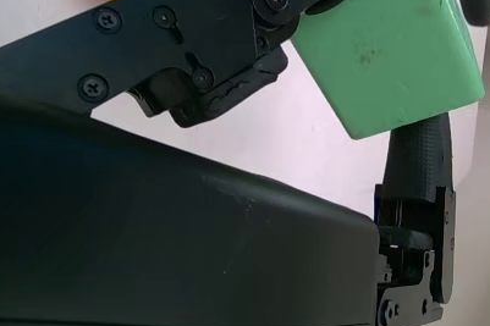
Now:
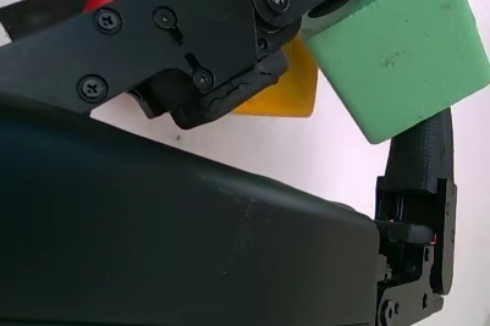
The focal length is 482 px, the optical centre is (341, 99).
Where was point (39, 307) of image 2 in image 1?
on the gripper
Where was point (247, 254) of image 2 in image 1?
on the gripper
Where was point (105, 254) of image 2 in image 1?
on the gripper
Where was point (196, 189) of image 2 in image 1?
on the gripper
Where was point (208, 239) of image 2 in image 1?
on the gripper
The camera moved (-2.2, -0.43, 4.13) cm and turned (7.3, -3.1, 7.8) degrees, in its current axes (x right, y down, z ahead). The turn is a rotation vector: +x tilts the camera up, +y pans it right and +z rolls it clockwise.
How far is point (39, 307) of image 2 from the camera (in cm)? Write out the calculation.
In image 1: it moves with the camera, so can't triangulate
Depth by eye ≈ 4.9 cm
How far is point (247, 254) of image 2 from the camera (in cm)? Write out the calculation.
In image 1: it moves with the camera, so can't triangulate
Depth by eye ≈ 6.8 cm
